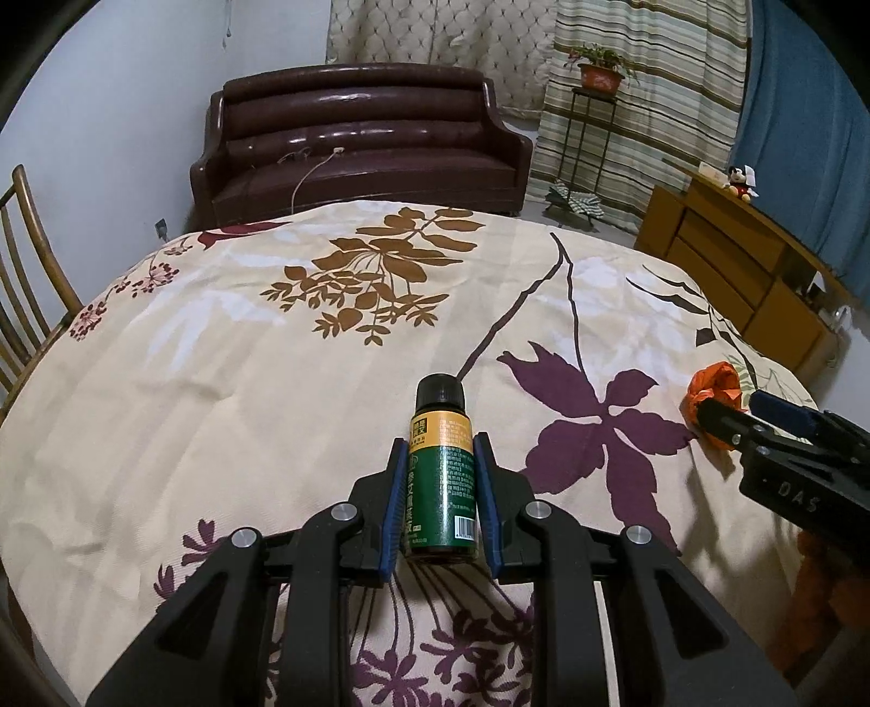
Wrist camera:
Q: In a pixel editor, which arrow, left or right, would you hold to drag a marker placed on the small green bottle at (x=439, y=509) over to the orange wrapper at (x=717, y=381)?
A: Right.
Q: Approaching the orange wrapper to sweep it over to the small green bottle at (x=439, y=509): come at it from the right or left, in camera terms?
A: Right.
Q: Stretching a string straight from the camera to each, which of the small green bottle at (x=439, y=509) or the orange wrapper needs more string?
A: The orange wrapper.
